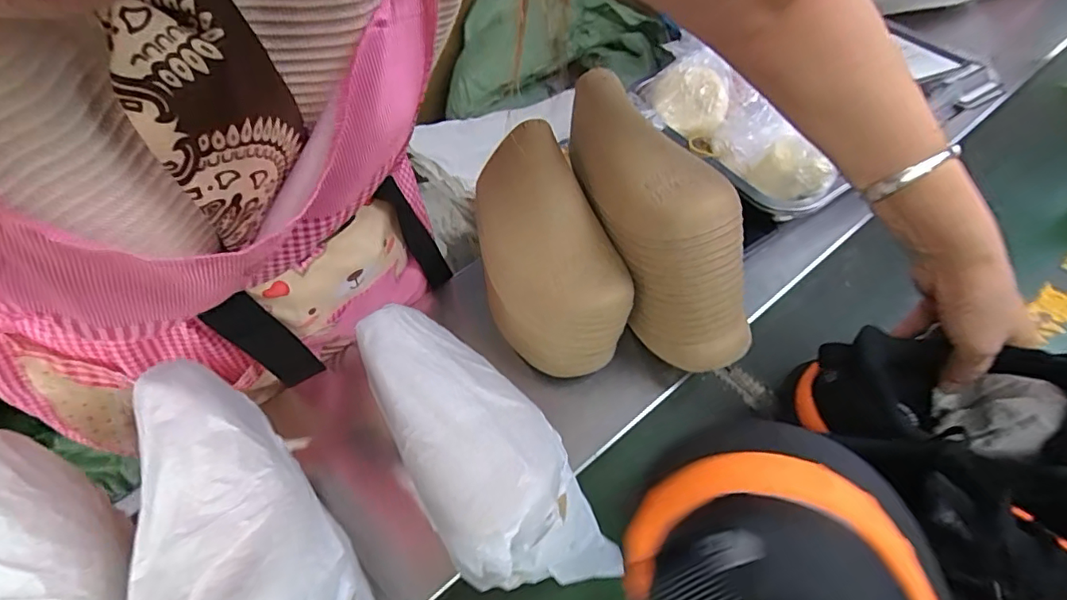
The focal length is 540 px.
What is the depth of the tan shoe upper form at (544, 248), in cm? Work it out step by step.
Edges: (489, 158), (602, 368)
Actual size ≈ 20.4 cm
Size in pixels = sqrt((602 - 489)^2 + (368 - 158)^2) = 238 px
Depth = focal length * actual size / size in pixels = 540 * 20.4 / 238 = 46.3 cm
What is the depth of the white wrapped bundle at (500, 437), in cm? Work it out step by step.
Edges: (399, 305), (545, 579)
Actual size ≈ 22.3 cm
Size in pixels = sqrt((545 - 399)^2 + (579 - 305)^2) = 310 px
Depth = focal length * actual size / size in pixels = 540 * 22.3 / 310 = 38.8 cm
